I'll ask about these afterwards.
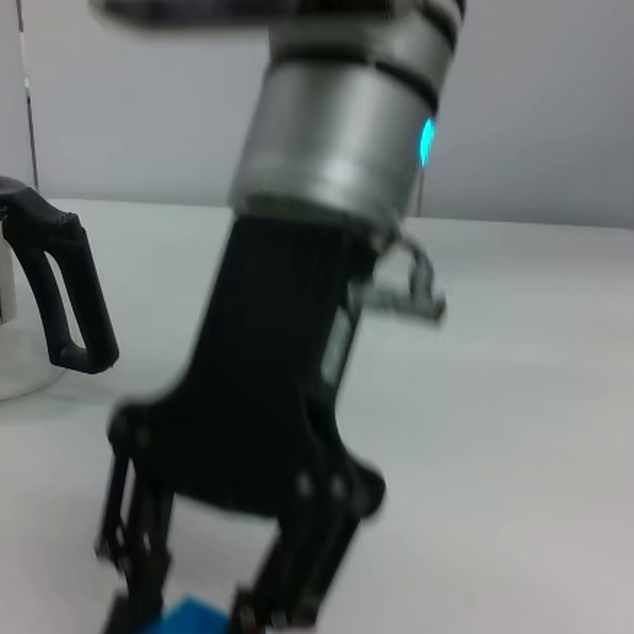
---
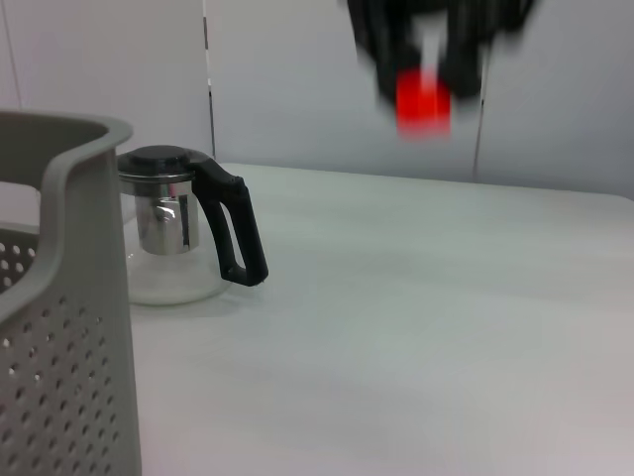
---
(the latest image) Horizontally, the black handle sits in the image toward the left.
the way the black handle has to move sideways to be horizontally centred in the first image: right.
